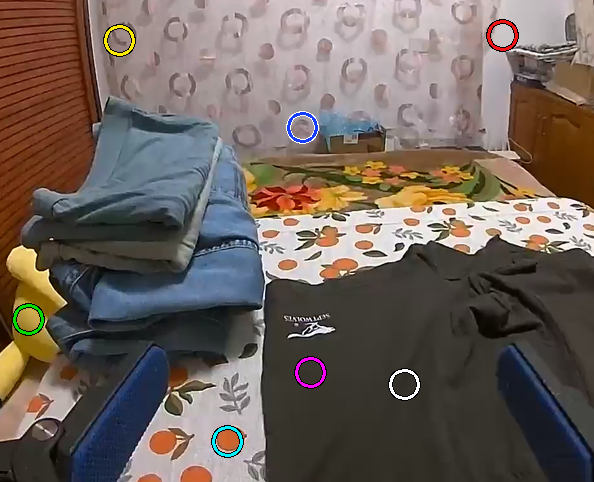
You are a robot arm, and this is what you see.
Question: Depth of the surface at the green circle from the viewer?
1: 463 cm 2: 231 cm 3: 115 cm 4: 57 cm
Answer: 4

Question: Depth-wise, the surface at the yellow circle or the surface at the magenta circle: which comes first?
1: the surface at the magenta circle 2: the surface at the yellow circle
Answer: 1

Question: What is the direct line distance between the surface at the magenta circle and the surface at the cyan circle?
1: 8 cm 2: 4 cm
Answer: 1

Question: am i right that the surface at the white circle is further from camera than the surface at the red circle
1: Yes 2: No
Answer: 2

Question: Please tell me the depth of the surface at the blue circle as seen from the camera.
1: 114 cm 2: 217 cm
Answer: 2

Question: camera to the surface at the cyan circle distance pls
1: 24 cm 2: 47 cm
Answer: 1

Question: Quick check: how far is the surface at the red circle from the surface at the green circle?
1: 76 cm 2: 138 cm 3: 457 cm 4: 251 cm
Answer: 4

